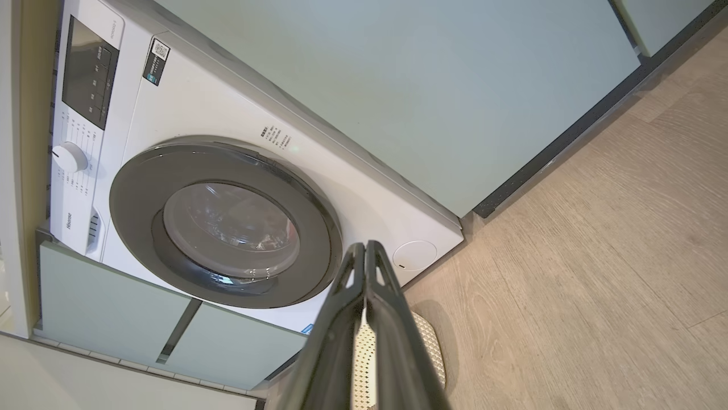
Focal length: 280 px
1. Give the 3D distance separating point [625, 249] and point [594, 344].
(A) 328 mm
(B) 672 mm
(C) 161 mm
C
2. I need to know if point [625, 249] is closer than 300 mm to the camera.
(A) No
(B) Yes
A
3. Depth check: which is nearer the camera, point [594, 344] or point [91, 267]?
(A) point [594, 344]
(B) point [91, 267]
A
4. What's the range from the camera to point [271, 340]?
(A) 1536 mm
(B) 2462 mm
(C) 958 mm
C
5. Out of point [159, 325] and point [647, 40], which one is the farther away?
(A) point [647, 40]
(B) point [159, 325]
B
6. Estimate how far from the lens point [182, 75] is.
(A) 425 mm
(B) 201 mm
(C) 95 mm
A
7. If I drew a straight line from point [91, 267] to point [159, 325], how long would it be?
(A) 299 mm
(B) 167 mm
A
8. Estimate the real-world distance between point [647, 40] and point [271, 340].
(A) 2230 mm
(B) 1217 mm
B
